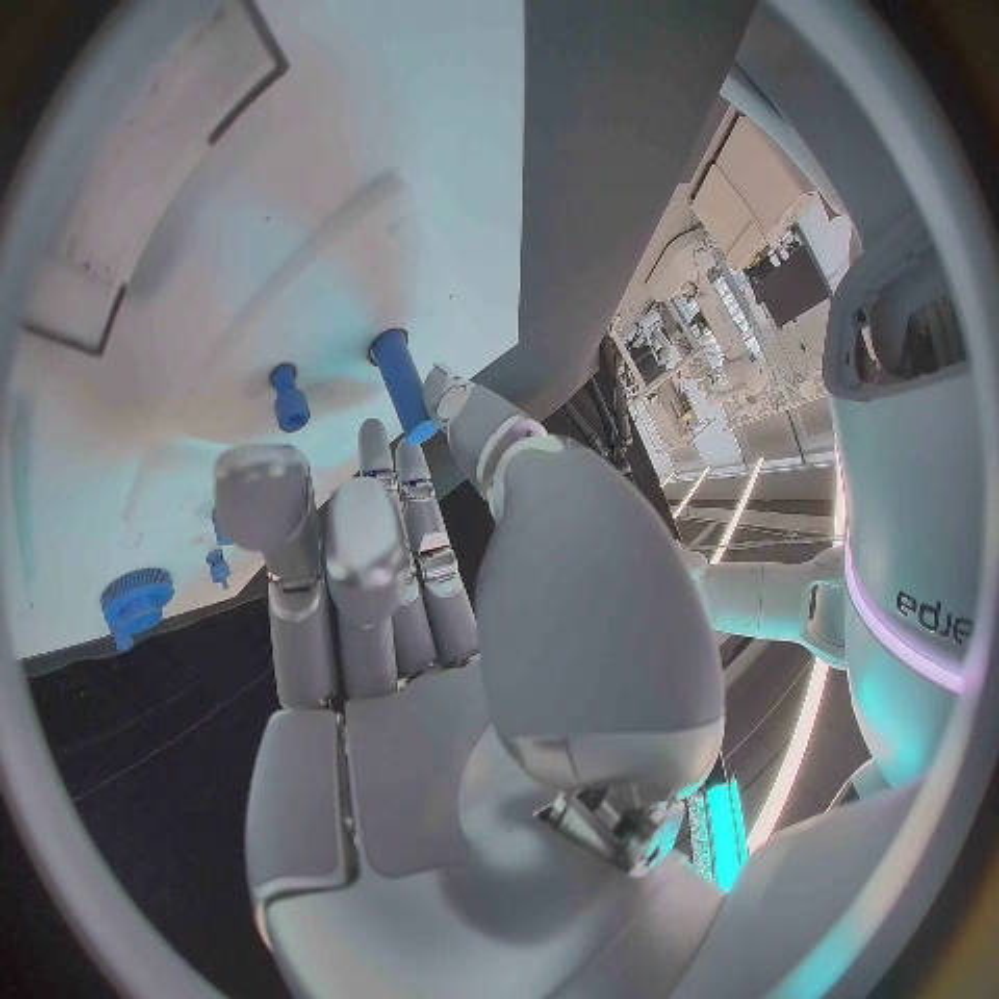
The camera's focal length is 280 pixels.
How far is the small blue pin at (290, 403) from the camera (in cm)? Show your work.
True size ≈ 2.4 cm
Opposite edges: (283, 362), (295, 432)
Size in pixels = √((295 - 283)² + (432 - 362)²) = 71 px
Depth = focal length · true size / size in pixels = 280 · 2.4 / 71 = 9.5 cm
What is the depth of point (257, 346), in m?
0.076
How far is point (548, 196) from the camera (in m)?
0.106
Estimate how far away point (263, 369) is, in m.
0.085
